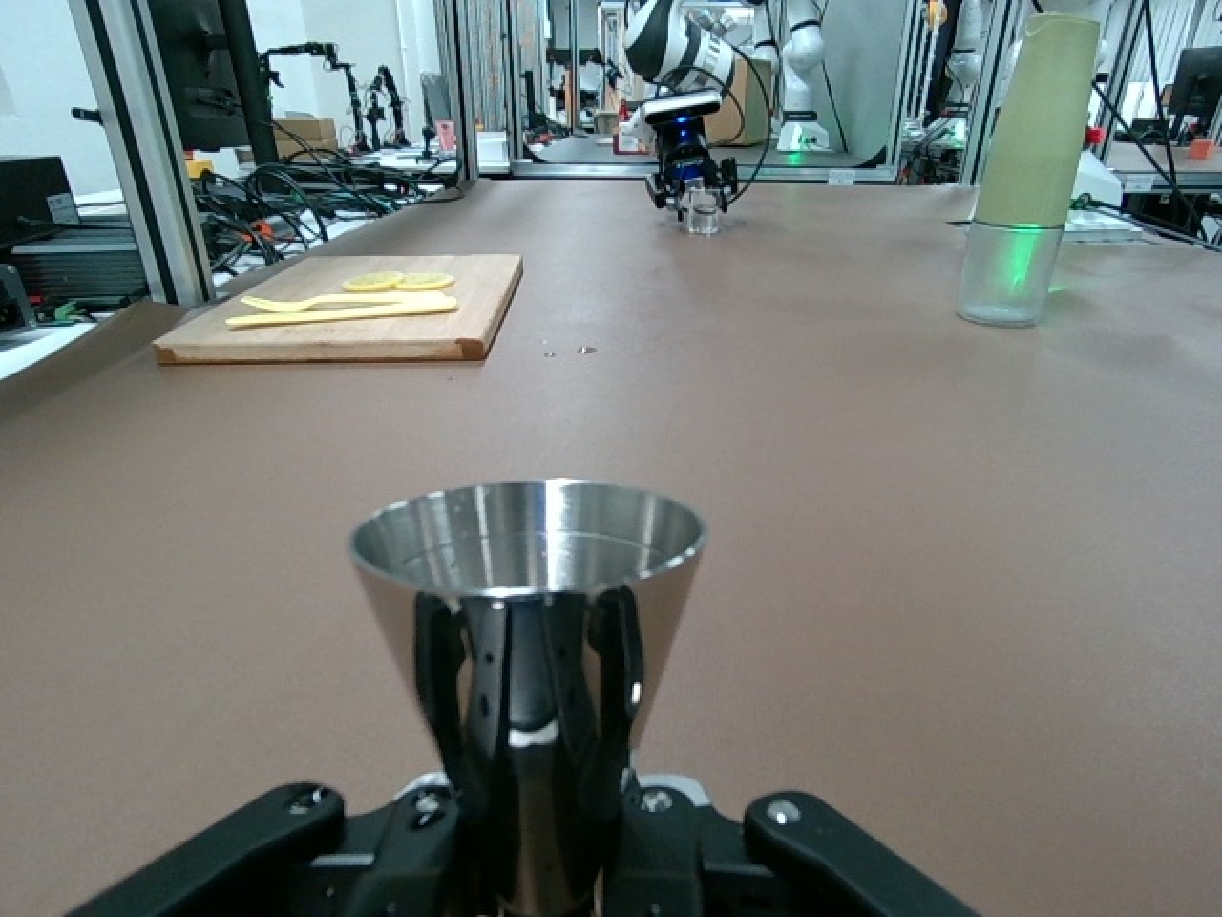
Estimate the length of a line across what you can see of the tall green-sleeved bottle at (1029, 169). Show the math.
Actual size ~ 6.9 cm
Endpoints: (985, 159), (1074, 180)
Size in pixels = sqrt((1074 - 985)**2 + (180 - 159)**2) = 91 px
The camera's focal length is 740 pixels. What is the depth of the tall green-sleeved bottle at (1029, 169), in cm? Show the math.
Depth = focal length * actual size / size in pixels = 740 * 6.9 / 91 = 56.1 cm
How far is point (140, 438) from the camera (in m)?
0.419
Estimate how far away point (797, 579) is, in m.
0.298
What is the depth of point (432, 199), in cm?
140.2
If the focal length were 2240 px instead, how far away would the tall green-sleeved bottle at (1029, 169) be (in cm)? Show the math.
Depth = focal length * actual size / size in pixels = 2240 * 6.9 / 91 = 169.8 cm
